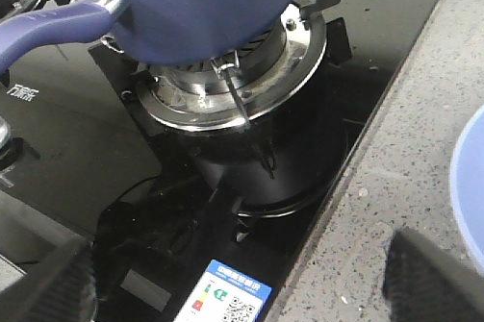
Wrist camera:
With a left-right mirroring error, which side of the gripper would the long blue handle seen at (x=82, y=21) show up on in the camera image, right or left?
Right
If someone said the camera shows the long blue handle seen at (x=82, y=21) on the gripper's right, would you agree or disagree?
Disagree
